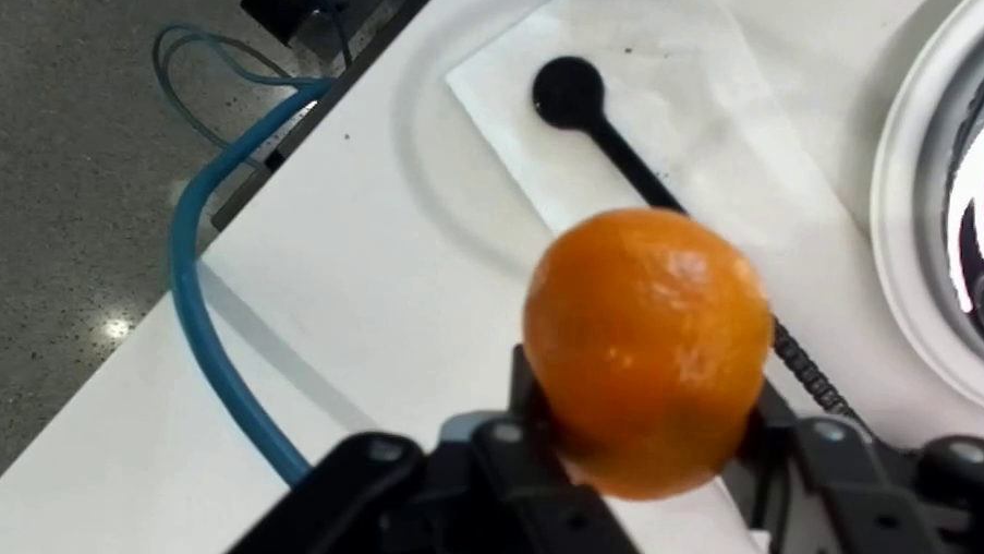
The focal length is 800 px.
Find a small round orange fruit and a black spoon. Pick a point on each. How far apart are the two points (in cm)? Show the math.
Small round orange fruit: pixel (647, 351), depth ≈ 13.7 cm
Black spoon: pixel (570, 94), depth ≈ 24.1 cm
Difference across the image ≈ 7.4 cm
Depth difference = 24.1 - 13.7 = 10.4 cm
Straight-line distance = sqrt(difference across the image^2 + depth difference^2) = sqrt(7.4^2 + 10.4^2) = 12.8 cm
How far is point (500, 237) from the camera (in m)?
0.254
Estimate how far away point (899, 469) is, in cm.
12.7
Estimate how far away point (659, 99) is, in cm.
24.4
